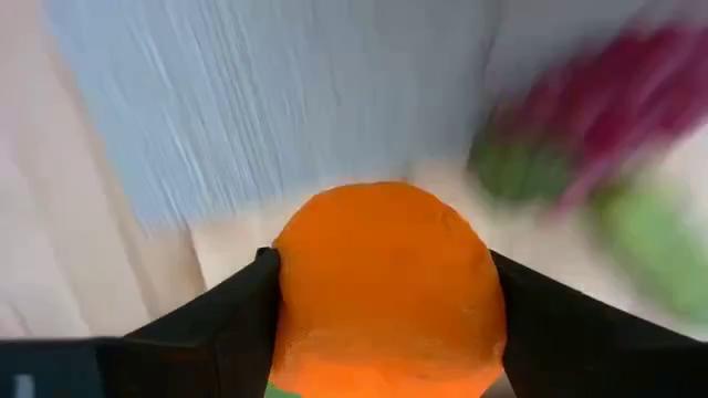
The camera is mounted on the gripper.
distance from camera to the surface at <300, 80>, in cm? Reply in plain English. Measured from the camera, the surface at <300, 80> is 19.7 centimetres away.
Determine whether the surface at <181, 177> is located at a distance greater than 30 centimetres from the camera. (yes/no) No
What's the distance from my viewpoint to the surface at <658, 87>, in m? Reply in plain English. From the viewpoint of this photo, the surface at <658, 87> is 0.144 metres away.
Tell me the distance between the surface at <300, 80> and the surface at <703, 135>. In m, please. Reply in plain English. Measured point to point, the surface at <300, 80> and the surface at <703, 135> are 0.230 metres apart.
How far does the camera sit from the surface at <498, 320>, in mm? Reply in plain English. Seen from the camera, the surface at <498, 320> lies at a depth of 87 millimetres.
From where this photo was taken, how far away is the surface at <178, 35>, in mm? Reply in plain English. In camera coordinates, the surface at <178, 35> has a depth of 191 millimetres.
